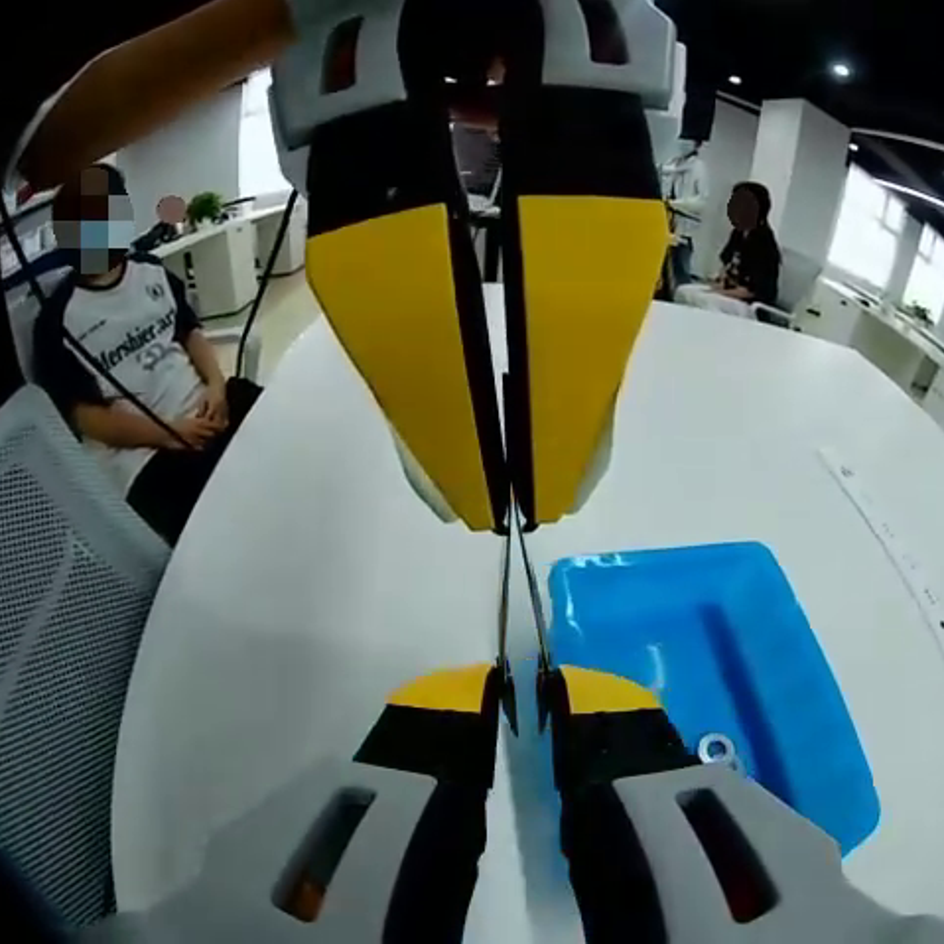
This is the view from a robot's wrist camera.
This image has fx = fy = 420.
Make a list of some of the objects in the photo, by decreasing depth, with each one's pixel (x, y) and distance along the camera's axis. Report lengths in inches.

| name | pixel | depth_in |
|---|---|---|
| white cabinet | [292, 255] | 122.1 |
| white cabinet | [832, 312] | 93.2 |
| gray mesh chair | [799, 272] | 66.6 |
| blue plastic tray | [718, 633] | 8.3 |
| small metal ring | [714, 747] | 6.3 |

